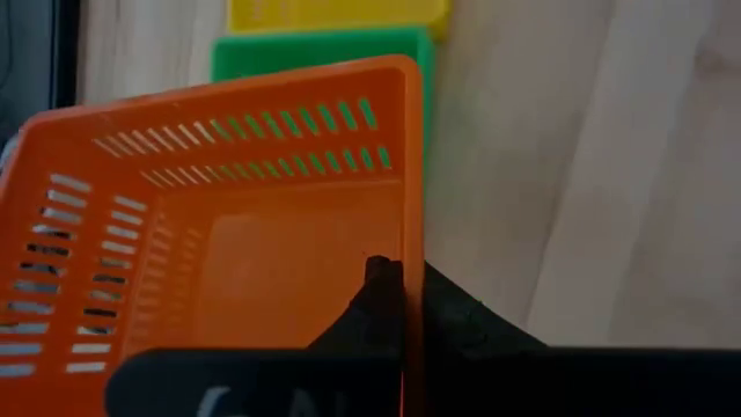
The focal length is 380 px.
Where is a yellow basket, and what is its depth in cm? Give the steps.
Pixel: (258, 16)
Edges: (228, 19), (446, 19)
Span in the image = 446 − 228 = 218 px
True span ≈ 15.3 cm
Depth = focal length × true span ÷ span in the image = 380 × 15.3 ÷ 218 = 26.7 cm
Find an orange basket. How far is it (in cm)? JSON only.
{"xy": [204, 202], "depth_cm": 18.4}
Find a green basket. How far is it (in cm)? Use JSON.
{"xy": [258, 53], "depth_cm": 25.9}
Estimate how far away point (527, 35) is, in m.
0.25
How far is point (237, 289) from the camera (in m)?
0.17
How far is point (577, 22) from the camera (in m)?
0.24
